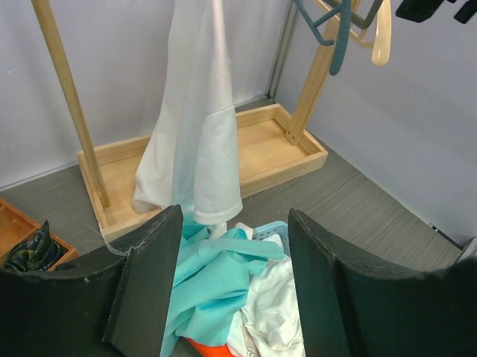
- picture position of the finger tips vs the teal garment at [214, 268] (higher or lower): Higher.
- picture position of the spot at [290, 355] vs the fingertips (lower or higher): Lower.
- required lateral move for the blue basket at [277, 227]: Right.
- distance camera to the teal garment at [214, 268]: 37 centimeters.
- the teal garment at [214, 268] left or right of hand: Left.
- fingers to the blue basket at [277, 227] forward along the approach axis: 20 centimeters.
